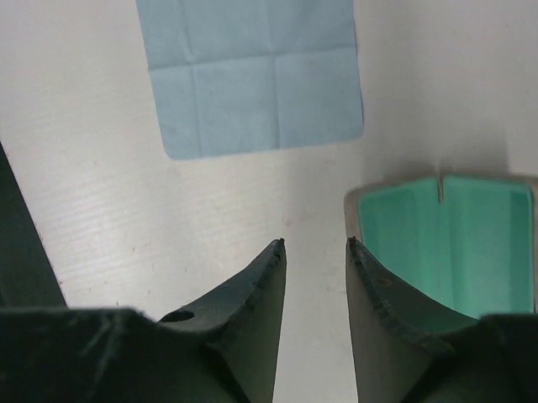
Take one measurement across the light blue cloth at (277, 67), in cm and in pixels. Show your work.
Real size ≈ 13.8 cm
Edges: (151, 80), (356, 60)
Size in the image = √((356 − 151)² + (80 − 60)²) = 206 px
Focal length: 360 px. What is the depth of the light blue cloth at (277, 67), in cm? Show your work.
Depth = focal length × real size ÷ size in the image = 360 × 13.8 ÷ 206 = 24.1 cm
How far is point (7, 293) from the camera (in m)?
0.288
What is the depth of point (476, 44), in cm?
22.7
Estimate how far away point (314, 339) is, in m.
0.279
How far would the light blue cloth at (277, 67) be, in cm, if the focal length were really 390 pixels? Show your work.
Depth = focal length × real size ÷ size in the image = 390 × 13.8 ÷ 206 = 26.1 cm
